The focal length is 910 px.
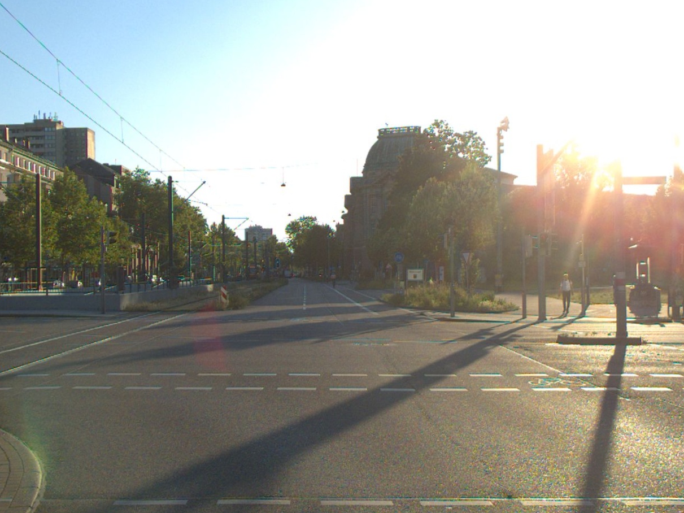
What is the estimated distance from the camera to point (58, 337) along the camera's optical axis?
23595 millimetres

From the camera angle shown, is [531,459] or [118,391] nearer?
[531,459]

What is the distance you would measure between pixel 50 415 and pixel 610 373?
8.57 metres

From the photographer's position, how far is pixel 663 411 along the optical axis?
1027cm

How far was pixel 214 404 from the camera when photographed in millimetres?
10861

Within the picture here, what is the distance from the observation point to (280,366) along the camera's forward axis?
15430 mm

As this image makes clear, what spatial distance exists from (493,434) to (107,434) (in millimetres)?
3749

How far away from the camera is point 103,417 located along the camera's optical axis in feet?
31.9

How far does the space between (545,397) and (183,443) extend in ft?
16.9

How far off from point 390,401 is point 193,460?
4.03 metres

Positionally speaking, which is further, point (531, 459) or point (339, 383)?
point (339, 383)

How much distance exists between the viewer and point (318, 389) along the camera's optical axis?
12.3 metres

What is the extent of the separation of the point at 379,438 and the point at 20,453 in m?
3.23

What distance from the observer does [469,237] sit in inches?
2000

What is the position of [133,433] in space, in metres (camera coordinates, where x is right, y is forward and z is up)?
(-2.04, 8.88, -1.65)

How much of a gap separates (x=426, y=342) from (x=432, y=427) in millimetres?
11874

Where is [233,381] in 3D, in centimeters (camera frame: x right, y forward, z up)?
(-158, 1327, -174)

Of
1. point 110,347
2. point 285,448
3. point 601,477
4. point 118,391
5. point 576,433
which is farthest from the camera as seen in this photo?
point 110,347

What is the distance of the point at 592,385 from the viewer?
1277 centimetres

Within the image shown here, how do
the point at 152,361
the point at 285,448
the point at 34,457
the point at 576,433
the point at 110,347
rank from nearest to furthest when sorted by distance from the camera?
the point at 34,457 < the point at 285,448 < the point at 576,433 < the point at 152,361 < the point at 110,347

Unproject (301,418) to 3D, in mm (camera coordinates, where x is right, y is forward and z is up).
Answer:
(-440, 9903, -1676)

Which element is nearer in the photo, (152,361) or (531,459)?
(531,459)

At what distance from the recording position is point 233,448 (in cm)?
803
